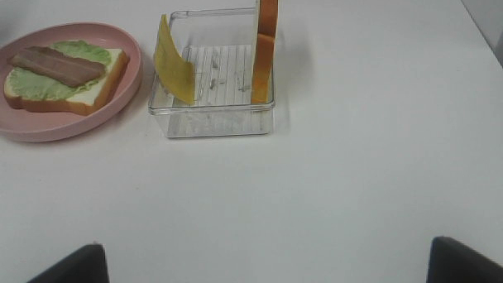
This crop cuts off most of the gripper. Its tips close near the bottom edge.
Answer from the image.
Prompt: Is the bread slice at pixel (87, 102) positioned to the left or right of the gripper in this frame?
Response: Left

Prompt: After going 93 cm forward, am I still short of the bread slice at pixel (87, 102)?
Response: No

